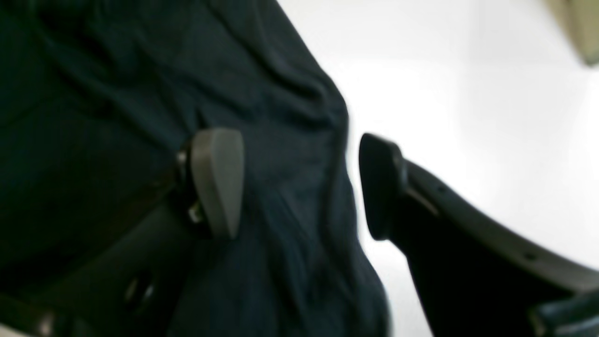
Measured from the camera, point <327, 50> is 205 millimeters away.
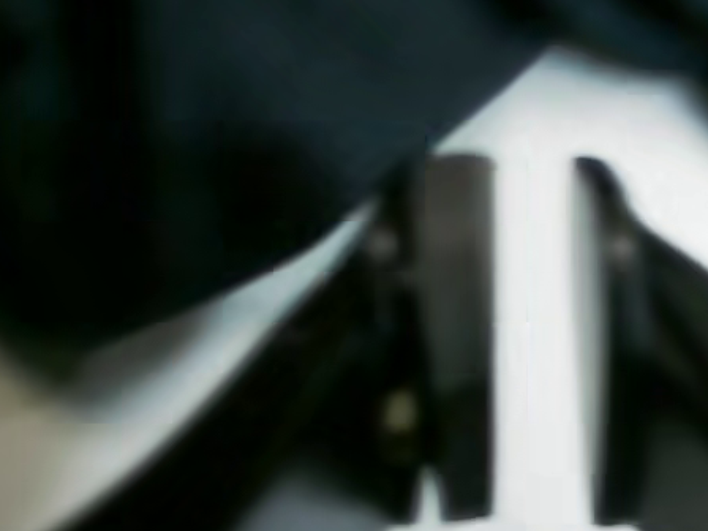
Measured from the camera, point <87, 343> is 156 millimeters away.
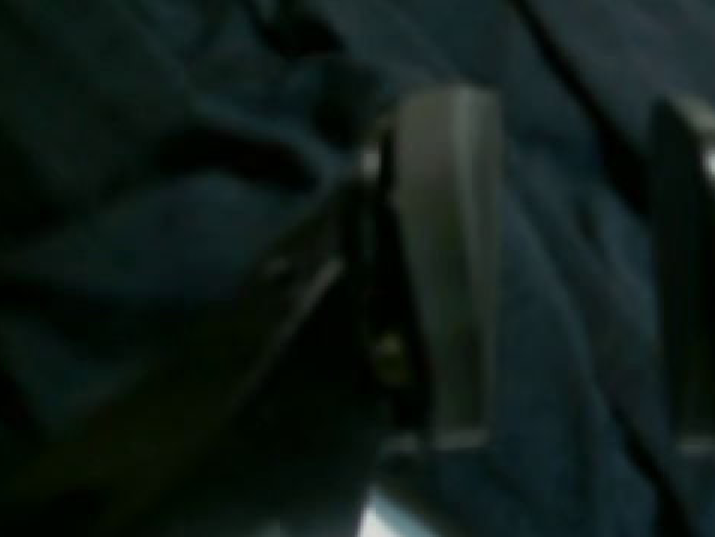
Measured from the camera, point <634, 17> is 263 millimeters away.
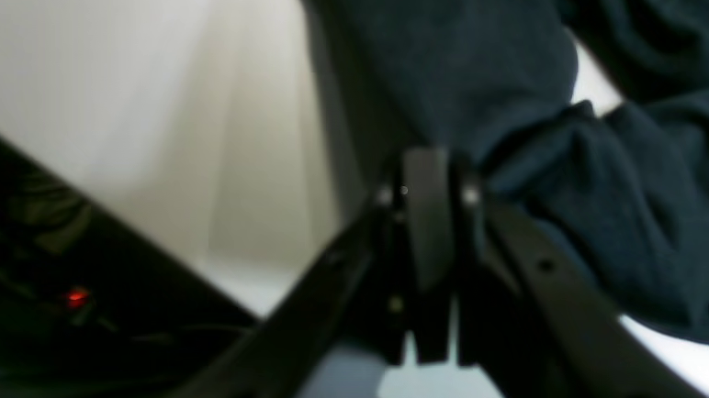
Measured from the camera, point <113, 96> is 203 millimeters away.
